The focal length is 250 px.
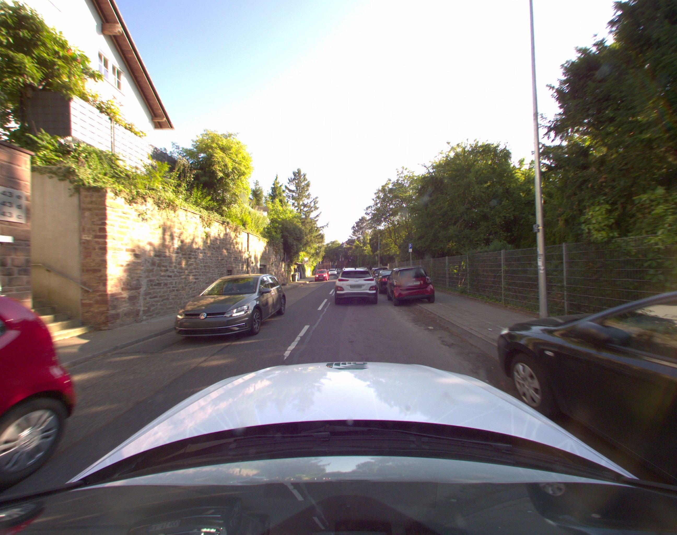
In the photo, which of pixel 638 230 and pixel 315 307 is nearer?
pixel 638 230

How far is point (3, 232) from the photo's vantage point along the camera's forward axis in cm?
464

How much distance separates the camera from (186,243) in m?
9.59

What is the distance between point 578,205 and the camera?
5902 mm

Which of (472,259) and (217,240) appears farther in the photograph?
(217,240)

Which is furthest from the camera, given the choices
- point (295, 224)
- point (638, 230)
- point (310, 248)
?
point (310, 248)

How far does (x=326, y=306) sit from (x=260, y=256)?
9.61m

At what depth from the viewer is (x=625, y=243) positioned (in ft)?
16.6

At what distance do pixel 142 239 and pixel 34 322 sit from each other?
6609mm

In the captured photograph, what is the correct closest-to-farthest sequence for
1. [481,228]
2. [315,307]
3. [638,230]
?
[638,230]
[315,307]
[481,228]

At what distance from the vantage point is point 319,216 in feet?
177

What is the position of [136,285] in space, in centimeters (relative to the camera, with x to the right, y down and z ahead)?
(-607, 56, 745)

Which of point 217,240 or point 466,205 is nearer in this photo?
point 217,240

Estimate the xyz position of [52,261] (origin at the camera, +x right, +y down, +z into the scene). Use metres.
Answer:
(-7.47, -0.11, 6.50)

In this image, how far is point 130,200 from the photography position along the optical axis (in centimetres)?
728

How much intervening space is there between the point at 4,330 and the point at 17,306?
0.62 feet

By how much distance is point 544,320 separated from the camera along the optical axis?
2686 millimetres

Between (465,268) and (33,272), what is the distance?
13475 millimetres

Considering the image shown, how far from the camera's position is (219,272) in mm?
12124

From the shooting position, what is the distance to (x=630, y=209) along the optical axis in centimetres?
488

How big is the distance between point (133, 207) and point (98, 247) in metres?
1.43

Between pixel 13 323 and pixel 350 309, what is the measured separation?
7864mm

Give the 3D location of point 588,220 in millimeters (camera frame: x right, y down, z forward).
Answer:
(5327, -980, 5511)
